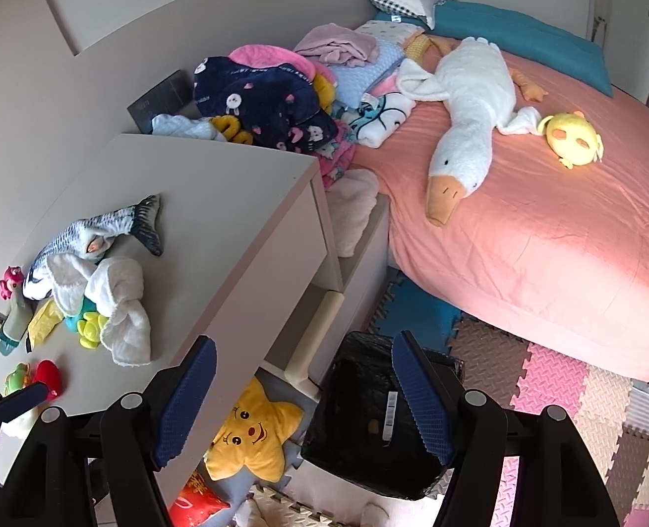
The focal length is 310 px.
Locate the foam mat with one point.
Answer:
[602, 414]

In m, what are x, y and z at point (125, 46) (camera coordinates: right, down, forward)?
(-0.411, -0.464, 0.417)

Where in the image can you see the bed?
(552, 235)

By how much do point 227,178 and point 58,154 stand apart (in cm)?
42.0

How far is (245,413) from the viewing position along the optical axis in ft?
2.56

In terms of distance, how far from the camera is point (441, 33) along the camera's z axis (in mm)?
1171

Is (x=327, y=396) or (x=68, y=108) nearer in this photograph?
(x=68, y=108)

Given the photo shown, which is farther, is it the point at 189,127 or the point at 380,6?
the point at 380,6

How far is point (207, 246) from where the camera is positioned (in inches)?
11.36

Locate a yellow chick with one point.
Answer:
(572,139)

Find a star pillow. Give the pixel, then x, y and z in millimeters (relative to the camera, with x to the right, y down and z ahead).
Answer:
[255, 429], at (-191, 475, 764)

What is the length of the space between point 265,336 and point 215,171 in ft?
0.72

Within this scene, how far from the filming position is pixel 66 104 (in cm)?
36.7

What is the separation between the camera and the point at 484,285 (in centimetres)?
75.4

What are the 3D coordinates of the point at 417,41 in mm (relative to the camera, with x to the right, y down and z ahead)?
(441, -993, 1063)

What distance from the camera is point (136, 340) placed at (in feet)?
0.73

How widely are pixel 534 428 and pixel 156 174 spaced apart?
47.2cm

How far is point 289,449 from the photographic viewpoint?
806mm

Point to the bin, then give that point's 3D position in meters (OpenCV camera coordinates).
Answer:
(374, 429), at (0.149, 0.473, 0.776)

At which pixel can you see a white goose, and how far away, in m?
(468,111), 0.654 m

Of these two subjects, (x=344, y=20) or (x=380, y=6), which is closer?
(x=344, y=20)

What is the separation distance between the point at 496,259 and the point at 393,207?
0.945ft

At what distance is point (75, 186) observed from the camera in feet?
1.42
